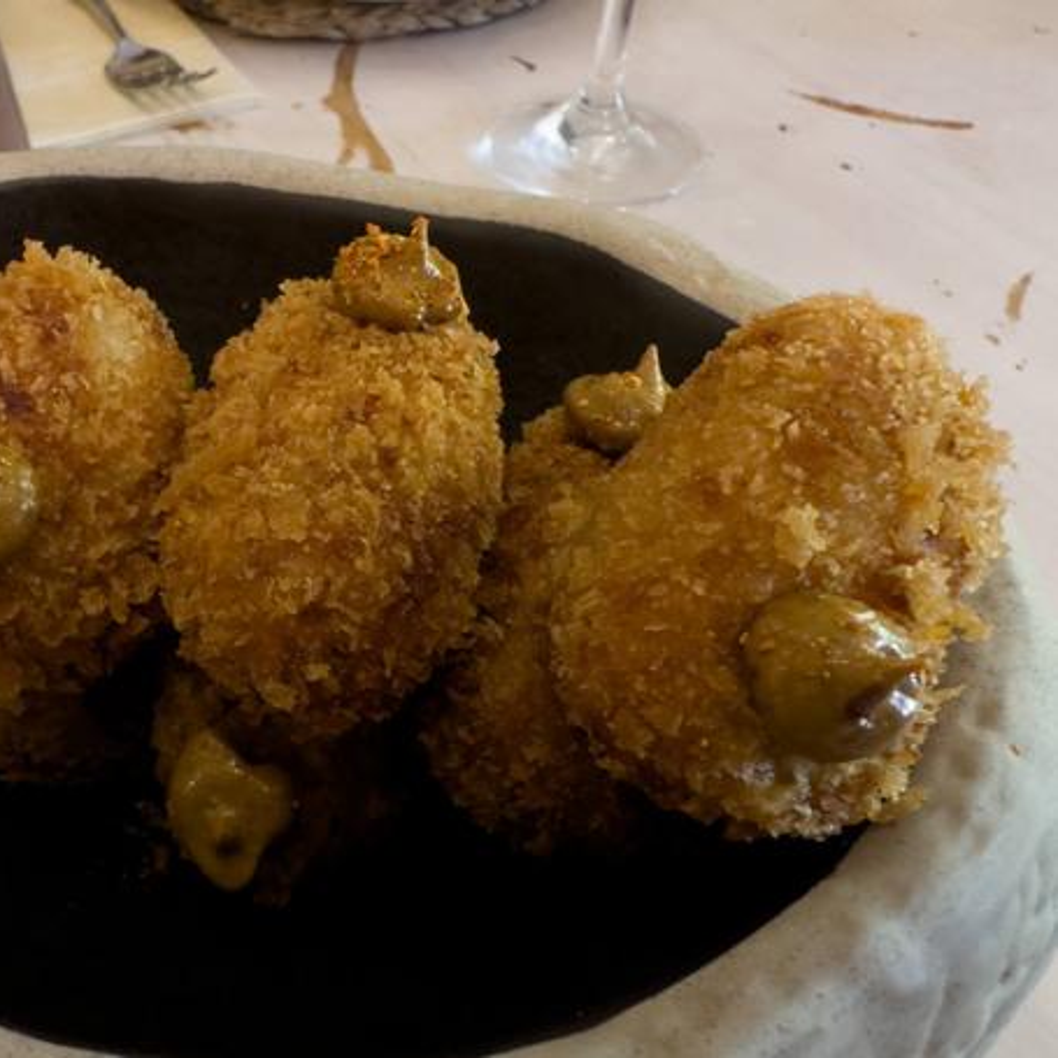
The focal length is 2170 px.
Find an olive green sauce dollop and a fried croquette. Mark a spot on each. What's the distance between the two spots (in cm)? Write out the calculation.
Olive green sauce dollop: pixel (831, 675), depth ≈ 27.0 cm
Fried croquette: pixel (784, 575), depth ≈ 28.5 cm
Difference in the image plane ≈ 1.2 cm
Depth difference = 28.5 - 27.0 = 1.5 cm
Straight-line distance = √(difference in the image plane² + depth difference²) = √(1.2² + 1.5²) = 1.9 cm
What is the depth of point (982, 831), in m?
0.29
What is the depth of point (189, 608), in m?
0.31
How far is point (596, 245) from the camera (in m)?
0.40
